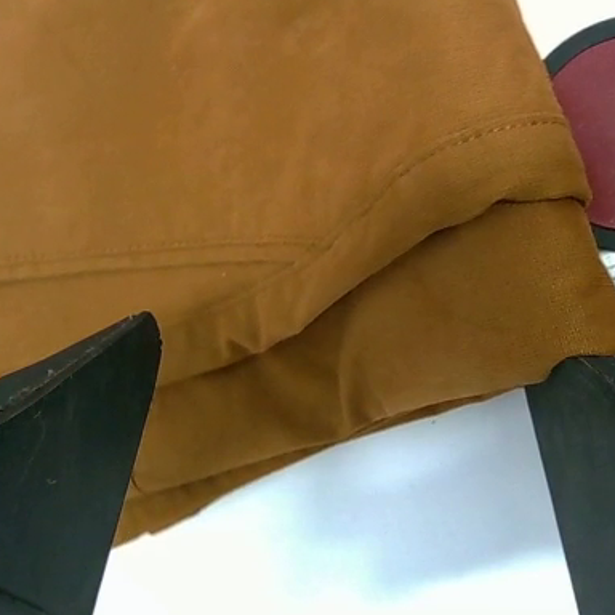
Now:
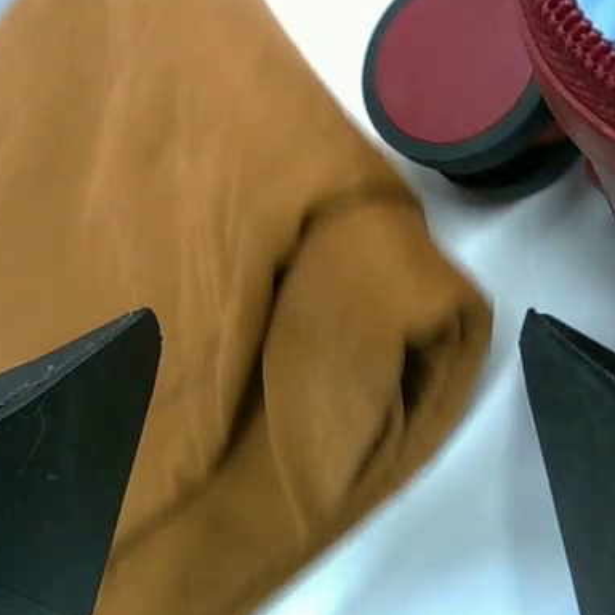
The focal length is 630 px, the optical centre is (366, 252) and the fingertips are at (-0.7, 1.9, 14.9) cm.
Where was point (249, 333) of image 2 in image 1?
[368, 268]
